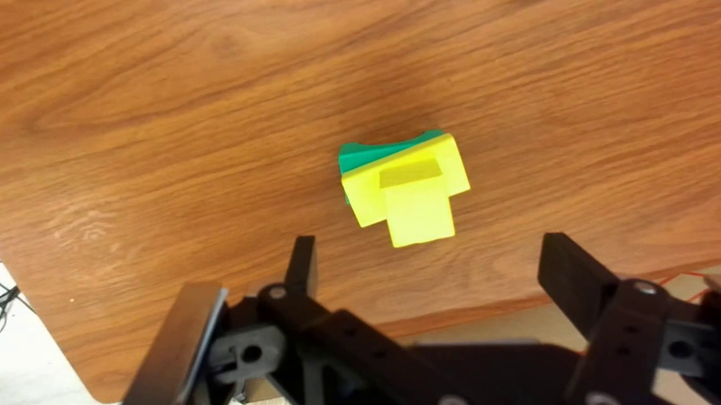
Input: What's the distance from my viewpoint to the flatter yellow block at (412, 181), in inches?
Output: About 7.2 in.
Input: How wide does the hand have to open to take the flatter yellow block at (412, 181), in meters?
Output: About 0.027 m.
